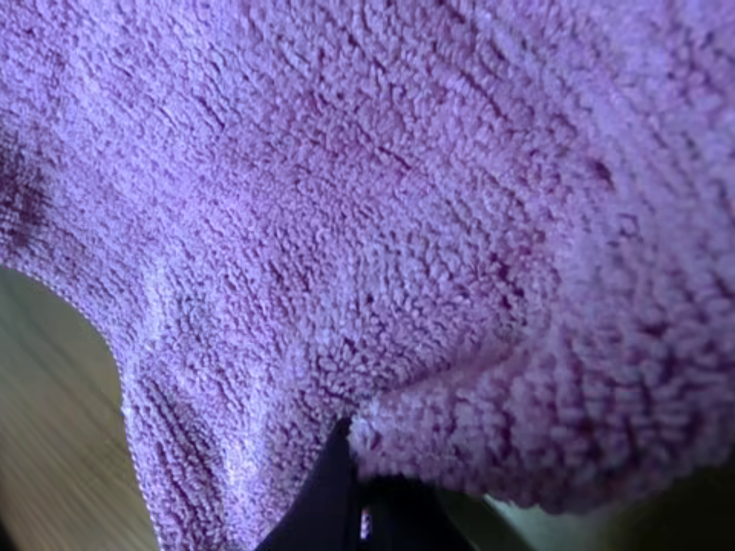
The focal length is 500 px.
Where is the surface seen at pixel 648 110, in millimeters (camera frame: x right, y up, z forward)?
(38, 22, 66)

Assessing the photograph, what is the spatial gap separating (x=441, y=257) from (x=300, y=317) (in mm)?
37

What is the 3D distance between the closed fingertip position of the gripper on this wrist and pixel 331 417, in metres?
0.011

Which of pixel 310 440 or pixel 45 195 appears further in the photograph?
pixel 45 195

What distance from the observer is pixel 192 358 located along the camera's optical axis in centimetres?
13.2

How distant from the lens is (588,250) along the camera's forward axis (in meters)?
0.073

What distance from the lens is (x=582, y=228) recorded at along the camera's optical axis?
0.073 m

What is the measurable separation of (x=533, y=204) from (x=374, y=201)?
3.0 cm

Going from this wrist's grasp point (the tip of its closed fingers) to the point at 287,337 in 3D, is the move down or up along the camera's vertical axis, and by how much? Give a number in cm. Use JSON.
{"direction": "up", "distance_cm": 2.1}

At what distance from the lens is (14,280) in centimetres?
20.7

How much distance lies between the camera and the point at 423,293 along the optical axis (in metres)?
0.090

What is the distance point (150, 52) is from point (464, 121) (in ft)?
0.278

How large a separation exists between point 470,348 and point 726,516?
4.2cm

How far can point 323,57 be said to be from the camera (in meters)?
0.094

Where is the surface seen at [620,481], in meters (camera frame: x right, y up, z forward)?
(0.036, -0.029, 0.071)

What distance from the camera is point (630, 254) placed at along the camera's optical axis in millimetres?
69

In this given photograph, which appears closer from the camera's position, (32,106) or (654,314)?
(654,314)

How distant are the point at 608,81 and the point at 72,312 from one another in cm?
18.0

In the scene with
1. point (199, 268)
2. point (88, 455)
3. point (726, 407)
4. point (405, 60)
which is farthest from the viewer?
point (88, 455)

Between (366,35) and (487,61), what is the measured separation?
0.077 ft

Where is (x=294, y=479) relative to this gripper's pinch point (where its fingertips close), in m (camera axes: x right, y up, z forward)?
(-0.015, -0.010, 0.014)

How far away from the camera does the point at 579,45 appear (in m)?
0.070

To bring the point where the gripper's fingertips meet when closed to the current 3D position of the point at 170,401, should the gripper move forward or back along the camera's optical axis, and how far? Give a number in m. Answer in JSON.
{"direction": "forward", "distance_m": 0.042}

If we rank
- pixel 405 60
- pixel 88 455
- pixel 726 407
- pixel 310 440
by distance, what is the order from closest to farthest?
pixel 726 407
pixel 405 60
pixel 310 440
pixel 88 455

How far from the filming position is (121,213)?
143 mm

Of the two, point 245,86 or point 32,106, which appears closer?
point 245,86

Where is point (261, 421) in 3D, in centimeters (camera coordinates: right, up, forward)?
(-2.5, -3.4, 11.7)
